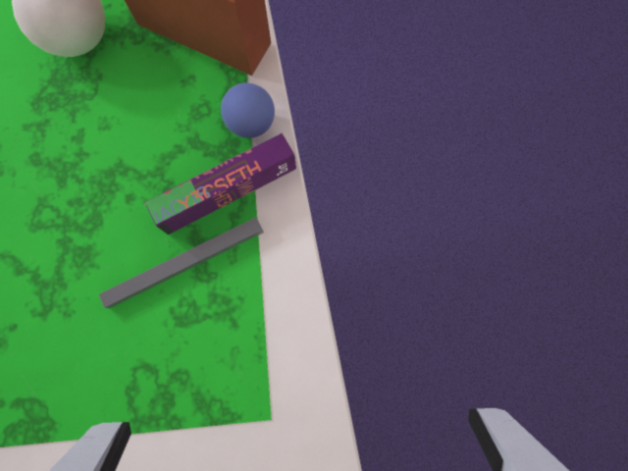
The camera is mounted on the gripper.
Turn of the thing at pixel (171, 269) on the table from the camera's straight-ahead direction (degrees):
64
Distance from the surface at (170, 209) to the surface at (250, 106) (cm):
9.8
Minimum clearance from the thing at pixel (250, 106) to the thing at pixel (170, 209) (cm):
1.3
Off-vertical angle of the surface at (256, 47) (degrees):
0
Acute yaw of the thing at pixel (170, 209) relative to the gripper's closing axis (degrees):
27
